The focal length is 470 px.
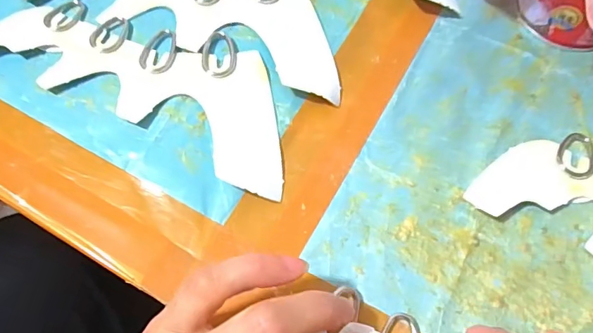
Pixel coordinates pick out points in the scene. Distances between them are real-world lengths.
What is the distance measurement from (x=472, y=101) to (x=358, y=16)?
88 millimetres

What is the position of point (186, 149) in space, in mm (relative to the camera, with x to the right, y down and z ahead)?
(-62, -9, 259)

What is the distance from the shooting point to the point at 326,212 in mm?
250

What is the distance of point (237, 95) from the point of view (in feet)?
0.898

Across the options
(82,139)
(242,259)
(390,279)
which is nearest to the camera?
(242,259)

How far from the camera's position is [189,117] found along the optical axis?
0.878ft

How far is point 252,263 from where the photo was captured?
0.183 metres

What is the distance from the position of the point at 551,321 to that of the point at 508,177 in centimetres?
7.3

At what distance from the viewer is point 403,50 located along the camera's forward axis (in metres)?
0.298

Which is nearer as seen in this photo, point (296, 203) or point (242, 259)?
point (242, 259)

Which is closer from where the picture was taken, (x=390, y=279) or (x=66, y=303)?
(x=390, y=279)

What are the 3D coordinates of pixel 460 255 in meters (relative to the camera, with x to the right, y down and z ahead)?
(0.082, 0.045, 0.243)

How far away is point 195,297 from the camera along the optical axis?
17.8cm

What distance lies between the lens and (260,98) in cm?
27.4

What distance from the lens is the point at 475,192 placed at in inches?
9.99

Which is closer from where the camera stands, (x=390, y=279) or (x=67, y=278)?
(x=390, y=279)

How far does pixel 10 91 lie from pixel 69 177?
0.070 m

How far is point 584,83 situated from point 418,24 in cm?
10.1

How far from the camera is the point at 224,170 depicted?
0.796 feet

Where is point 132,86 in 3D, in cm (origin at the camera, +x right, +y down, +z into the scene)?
(-9.8, -4.7, 27.1)

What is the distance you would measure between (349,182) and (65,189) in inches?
6.20

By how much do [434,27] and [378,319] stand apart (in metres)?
0.185

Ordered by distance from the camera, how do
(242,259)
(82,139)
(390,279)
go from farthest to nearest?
1. (82,139)
2. (390,279)
3. (242,259)
